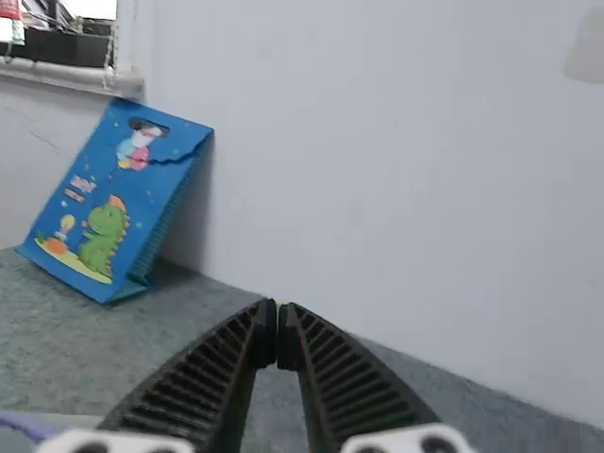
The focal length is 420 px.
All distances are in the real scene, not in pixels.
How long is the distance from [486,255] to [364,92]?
0.22 m

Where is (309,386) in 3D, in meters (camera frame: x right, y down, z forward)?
(0.000, 0.034, 0.091)

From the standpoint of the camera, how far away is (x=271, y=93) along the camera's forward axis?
530 mm

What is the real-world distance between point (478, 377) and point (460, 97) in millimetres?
306

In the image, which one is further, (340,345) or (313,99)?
(313,99)

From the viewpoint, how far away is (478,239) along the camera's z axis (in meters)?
0.45

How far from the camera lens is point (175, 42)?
58.7 cm

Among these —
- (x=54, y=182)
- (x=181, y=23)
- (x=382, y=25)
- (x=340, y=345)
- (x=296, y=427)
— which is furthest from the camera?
(x=54, y=182)

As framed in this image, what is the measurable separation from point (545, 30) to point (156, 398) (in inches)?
17.33

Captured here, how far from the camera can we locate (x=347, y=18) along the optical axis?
1.534 ft

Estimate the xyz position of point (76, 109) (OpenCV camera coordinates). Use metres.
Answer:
(-0.394, -0.197, 0.718)

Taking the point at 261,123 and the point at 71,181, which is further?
the point at 71,181

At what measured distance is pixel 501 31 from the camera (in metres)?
0.40

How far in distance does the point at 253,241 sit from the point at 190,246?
120mm

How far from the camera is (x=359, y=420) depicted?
0.08 m

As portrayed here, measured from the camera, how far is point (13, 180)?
33.90 inches

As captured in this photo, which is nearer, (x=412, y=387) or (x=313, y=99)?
(x=412, y=387)

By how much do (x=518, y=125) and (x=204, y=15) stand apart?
40.9 cm

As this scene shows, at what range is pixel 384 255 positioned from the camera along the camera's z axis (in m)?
0.50

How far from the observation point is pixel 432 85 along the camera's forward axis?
43.9 centimetres

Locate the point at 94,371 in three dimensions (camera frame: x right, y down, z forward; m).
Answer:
(-0.215, 0.144, 0.425)

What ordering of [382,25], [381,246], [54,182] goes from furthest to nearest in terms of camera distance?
1. [54,182]
2. [381,246]
3. [382,25]

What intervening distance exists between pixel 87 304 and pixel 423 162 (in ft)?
1.44
